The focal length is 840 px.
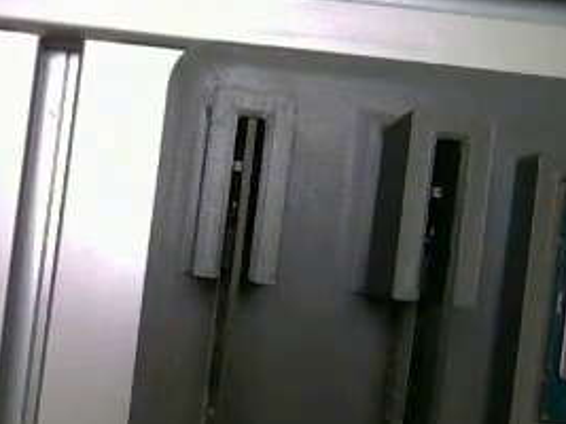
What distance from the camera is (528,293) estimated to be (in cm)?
17.3

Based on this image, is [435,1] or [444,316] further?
[435,1]

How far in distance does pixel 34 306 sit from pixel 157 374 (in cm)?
3.0

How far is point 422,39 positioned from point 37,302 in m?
0.100

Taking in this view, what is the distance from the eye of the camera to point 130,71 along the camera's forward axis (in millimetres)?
178

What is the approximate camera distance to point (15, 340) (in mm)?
172

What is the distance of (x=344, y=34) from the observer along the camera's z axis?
18.5 centimetres

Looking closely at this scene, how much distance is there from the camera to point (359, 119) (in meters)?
0.182

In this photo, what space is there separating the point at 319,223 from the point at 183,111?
3.7 cm

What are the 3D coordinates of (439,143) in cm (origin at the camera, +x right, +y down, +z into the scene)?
(2.9, -1.3, 16.6)

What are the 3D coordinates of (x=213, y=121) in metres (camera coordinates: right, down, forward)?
(-0.014, -0.018, 0.168)

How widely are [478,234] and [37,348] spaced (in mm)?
92

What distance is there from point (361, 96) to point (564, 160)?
4.3 centimetres

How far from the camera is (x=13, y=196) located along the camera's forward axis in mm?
173

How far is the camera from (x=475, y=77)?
0.186 meters

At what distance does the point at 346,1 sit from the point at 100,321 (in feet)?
0.282

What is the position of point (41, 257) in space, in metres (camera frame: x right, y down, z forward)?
(-0.052, 0.010, 0.175)

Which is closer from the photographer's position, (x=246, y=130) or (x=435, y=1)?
(x=246, y=130)

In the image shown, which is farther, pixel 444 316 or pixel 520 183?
pixel 520 183

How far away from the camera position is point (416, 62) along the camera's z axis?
0.185 m

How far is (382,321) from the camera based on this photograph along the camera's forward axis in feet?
0.587
